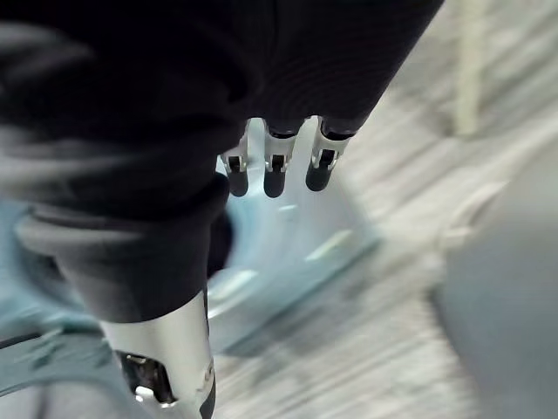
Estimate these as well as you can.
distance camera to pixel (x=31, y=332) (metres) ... 0.376
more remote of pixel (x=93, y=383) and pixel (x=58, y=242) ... pixel (x=93, y=383)
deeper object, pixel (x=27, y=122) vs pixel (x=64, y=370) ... pixel (x=64, y=370)
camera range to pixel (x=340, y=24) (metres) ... 0.051
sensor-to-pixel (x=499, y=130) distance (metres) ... 0.525
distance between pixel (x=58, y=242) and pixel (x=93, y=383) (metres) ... 0.506
